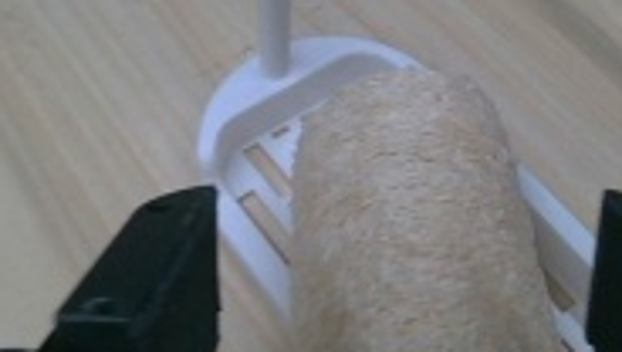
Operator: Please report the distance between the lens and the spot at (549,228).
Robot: 17.0 cm.
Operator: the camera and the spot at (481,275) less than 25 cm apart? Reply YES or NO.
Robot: YES.
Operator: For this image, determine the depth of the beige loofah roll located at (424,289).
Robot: 12.0 cm.
